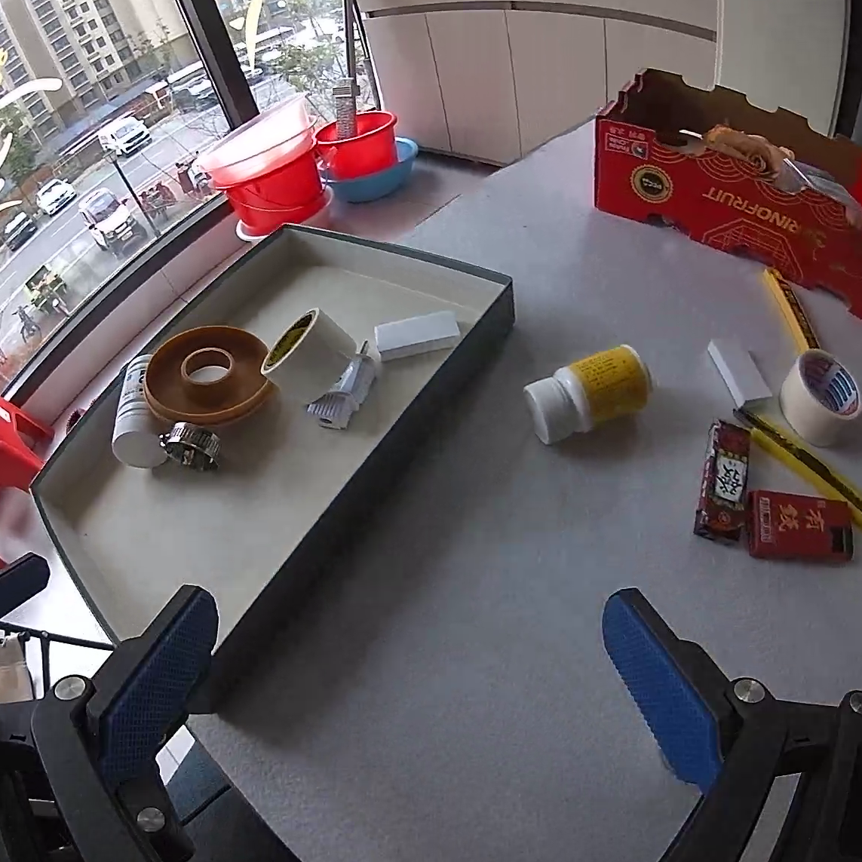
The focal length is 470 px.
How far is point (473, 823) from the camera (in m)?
0.151
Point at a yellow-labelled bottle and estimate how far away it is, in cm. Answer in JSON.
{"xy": [610, 384], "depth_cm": 20.8}
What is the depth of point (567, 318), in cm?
27.6
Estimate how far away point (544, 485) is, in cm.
22.4
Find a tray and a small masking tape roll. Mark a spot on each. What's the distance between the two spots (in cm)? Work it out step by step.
Tray: at (250, 531), depth ≈ 23.6 cm
Small masking tape roll: at (312, 354), depth ≈ 23.2 cm
Difference across the image ≈ 9.9 cm
Depth difference = 23.6 − 23.2 = 0.4 cm
Total distance = √(difference across the image² + depth difference²) = √(9.9² + 0.4²) = 9.9 cm
